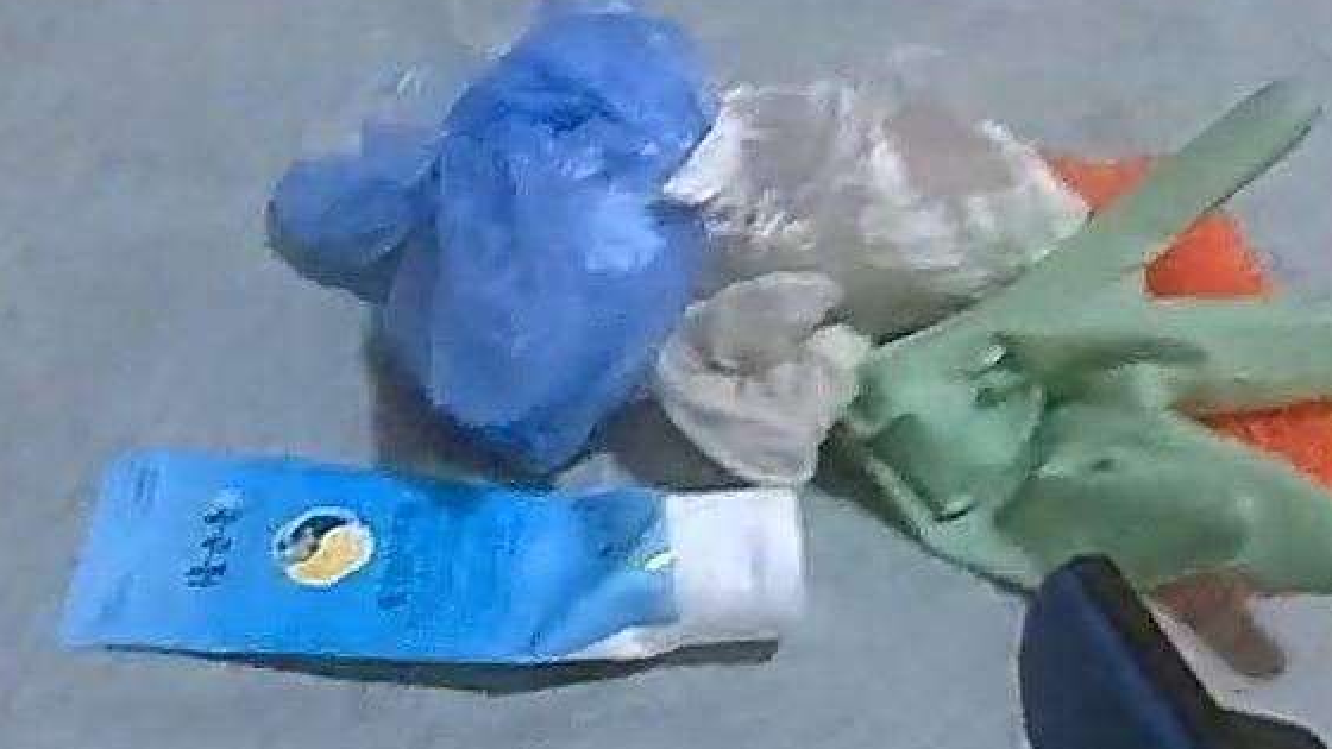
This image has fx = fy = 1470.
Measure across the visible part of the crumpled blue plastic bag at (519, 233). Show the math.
Physical size ≈ 8.9 cm
Edge pixels: (385, 360), (703, 60)
Size in pixels = √((703 − 385)² + (360 − 60)²) = 437 px
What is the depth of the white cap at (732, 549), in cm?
26.1
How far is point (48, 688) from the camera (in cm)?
24.4
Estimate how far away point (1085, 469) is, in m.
0.265
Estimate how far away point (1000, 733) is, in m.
0.239
